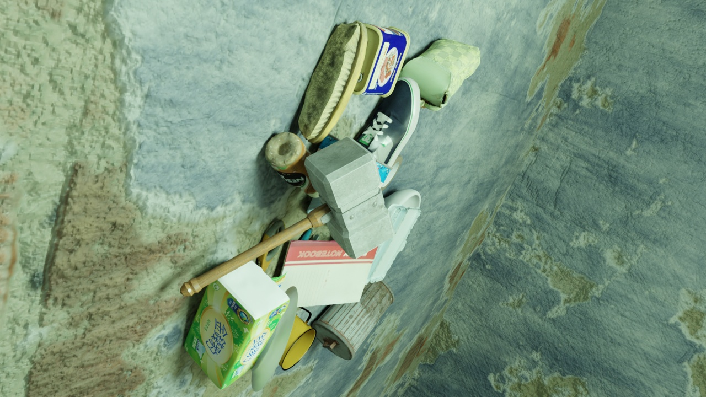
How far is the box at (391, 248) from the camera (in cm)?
115.2
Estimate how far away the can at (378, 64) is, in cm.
83.8
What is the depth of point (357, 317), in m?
1.23
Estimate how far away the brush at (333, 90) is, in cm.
76.5
